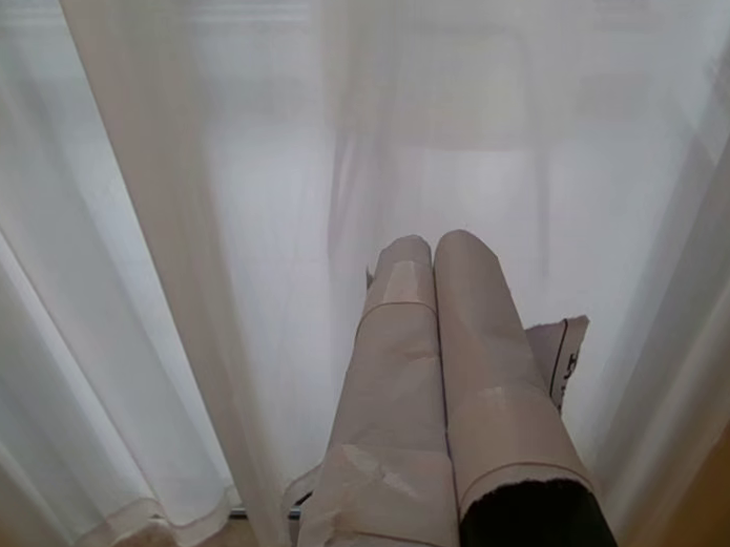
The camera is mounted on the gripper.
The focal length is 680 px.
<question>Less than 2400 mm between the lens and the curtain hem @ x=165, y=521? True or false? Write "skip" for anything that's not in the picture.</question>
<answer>True</answer>
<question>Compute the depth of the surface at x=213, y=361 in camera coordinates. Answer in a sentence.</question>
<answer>Its depth is about 735 mm.</answer>
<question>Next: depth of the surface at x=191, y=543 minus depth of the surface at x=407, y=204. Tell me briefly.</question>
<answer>Estimated 446 mm.</answer>
